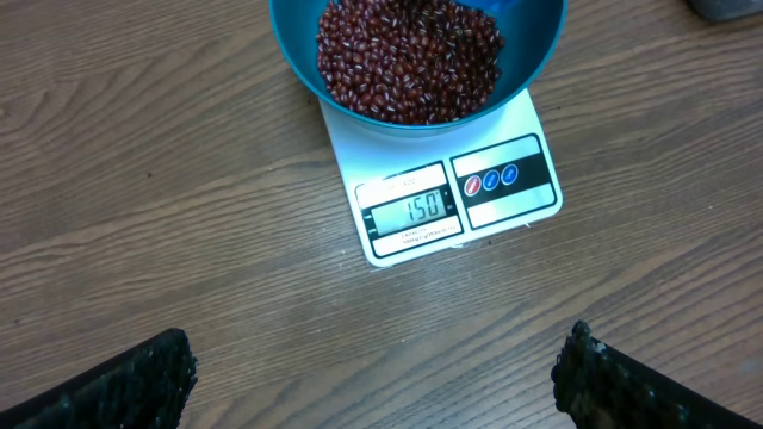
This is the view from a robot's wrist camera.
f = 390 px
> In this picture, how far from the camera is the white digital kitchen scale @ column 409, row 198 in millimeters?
283 mm
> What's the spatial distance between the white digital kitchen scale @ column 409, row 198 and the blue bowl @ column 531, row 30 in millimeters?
132 mm
